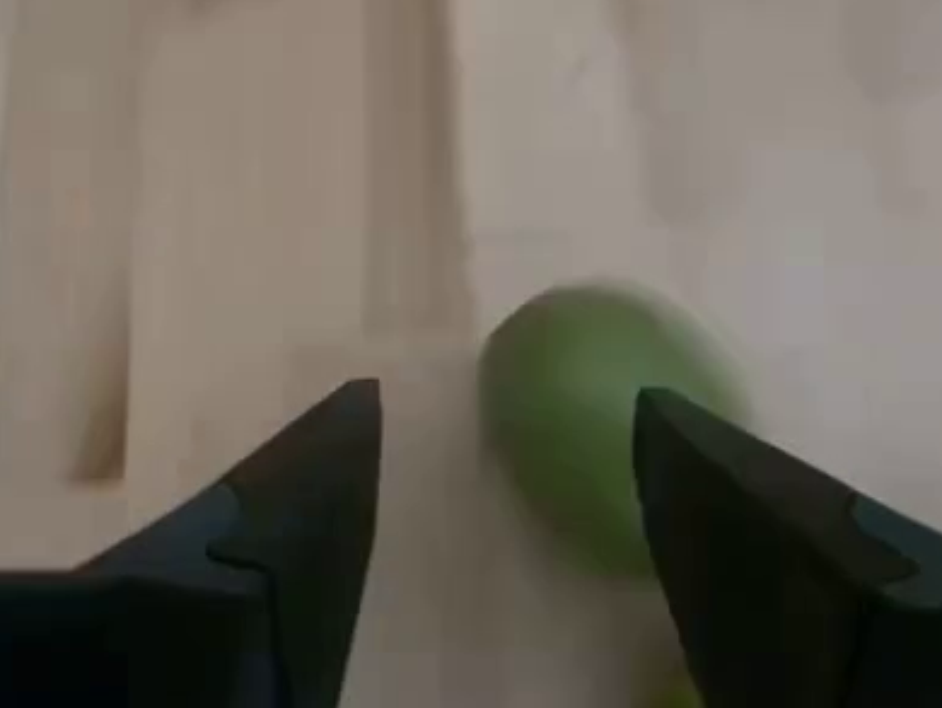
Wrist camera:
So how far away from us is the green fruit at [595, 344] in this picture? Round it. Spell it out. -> Six inches.
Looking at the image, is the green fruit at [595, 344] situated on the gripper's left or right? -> Right.
